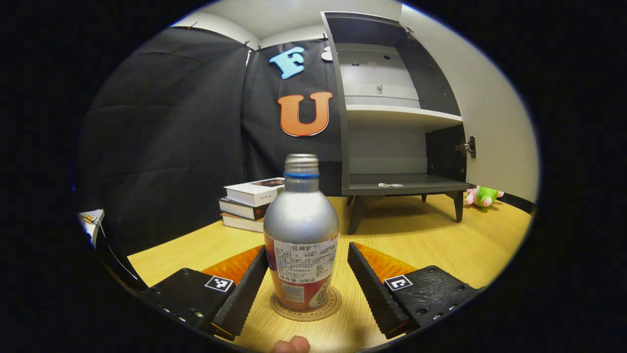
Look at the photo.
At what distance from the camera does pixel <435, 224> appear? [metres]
That's 0.338 metres.
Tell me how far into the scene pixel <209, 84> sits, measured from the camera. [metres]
Roughly 0.602 metres from the viewpoint.
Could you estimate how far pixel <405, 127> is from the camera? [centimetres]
41.9 centimetres from the camera.
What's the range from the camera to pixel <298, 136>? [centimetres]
I'd estimate 77.4 centimetres.
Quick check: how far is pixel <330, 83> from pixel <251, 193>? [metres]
It comes to 0.779 metres.
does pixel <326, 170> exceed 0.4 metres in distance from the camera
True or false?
True.
